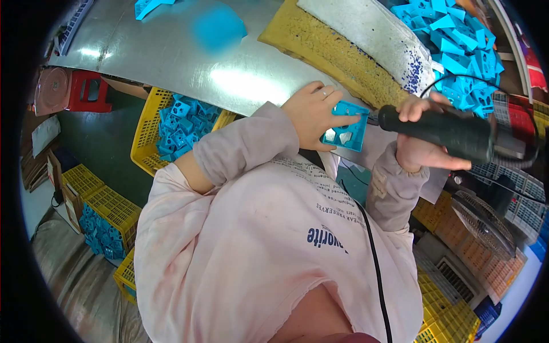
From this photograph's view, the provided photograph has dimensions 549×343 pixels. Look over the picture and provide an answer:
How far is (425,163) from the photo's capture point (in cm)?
17.7

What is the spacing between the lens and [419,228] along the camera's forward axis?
1.39 meters

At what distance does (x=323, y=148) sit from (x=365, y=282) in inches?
9.33

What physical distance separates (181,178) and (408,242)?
433 millimetres

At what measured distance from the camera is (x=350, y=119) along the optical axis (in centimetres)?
29.0

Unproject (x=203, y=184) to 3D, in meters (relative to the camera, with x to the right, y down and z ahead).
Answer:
(-0.136, 0.028, 0.253)

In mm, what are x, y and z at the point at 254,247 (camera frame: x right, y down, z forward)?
(-32, 75, 149)

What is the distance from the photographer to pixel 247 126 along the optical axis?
256 mm

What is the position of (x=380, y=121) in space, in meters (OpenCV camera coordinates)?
(0.141, -0.069, 0.240)

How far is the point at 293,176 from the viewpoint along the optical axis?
272 mm

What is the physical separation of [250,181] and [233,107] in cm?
15.4

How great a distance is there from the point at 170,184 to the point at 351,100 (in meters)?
0.36

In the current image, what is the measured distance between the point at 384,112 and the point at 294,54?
0.633 feet

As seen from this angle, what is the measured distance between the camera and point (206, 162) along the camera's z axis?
24.5cm

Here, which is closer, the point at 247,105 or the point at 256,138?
the point at 256,138

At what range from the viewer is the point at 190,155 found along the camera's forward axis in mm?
267

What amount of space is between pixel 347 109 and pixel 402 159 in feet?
0.47

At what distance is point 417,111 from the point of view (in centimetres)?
16.8

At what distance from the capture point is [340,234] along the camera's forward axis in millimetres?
208
